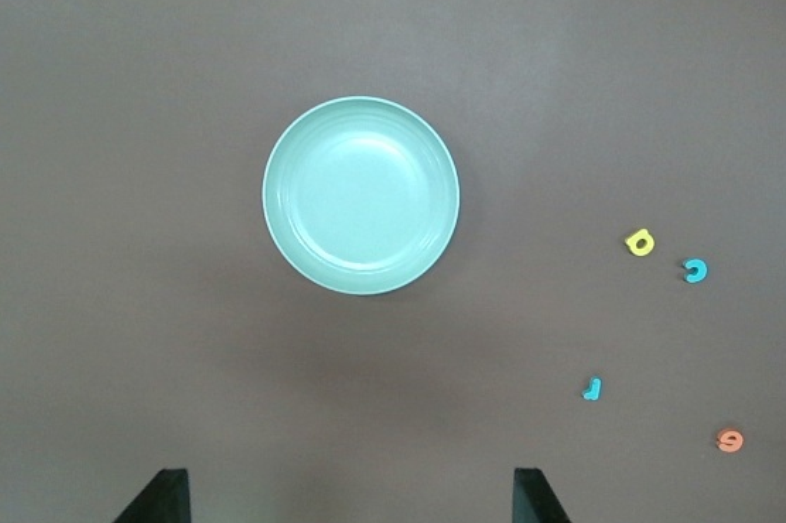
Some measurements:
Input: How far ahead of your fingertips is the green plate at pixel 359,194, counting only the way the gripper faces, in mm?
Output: 413
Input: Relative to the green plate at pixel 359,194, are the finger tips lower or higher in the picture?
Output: lower
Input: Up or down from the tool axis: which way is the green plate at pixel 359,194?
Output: up
